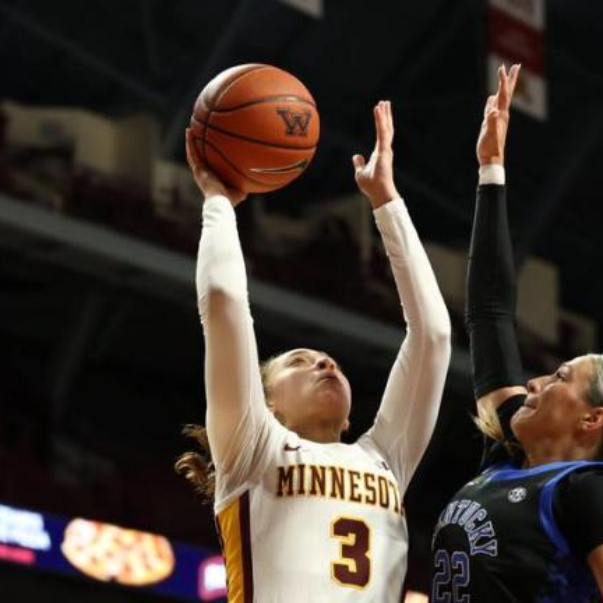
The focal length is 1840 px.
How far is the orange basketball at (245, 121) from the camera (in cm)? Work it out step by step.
Opposite edges: (186, 130), (320, 130)
Physical span ≈ 29.8 cm
Span in the image = 320 − 186 = 134 px
Depth = focal length × physical span ÷ span in the image = 1840 × 29.8 ÷ 134 = 409.2 cm
